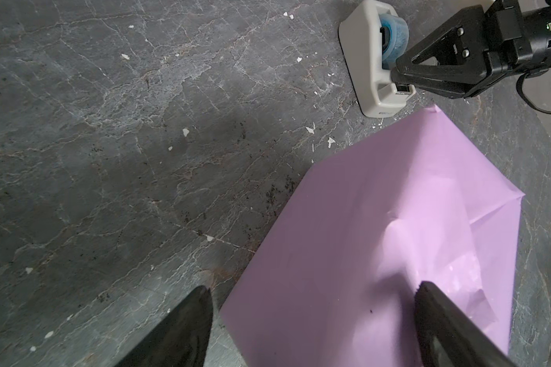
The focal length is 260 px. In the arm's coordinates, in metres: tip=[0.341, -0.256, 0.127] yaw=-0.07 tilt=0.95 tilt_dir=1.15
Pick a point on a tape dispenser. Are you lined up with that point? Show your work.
Tape dispenser: at (365, 52)
Going straight down, the gripper lands at: (311, 304)
Error right in the image ≈ 0.104 m
Error up in the image ≈ 0.217 m
Image right, in the arm's axes = (cos(yaw), sin(yaw)) = (cos(-0.07), sin(-0.07)) = (0.998, -0.070)
Image up, in the arm's axes = (-sin(yaw), cos(yaw)) = (0.070, 0.998)
Move = error right × image right + error up × image up = 0.104 × (0.998, -0.070) + 0.217 × (0.070, 0.998) = (0.119, 0.209) m
New position = tip + move = (0.341, -0.256) + (0.119, 0.209) = (0.460, -0.047) m
Distance to move = √(0.119² + 0.209²) = 0.241 m
Lined up (within 0.02 m)? 0.241 ≥ 0.02, so no
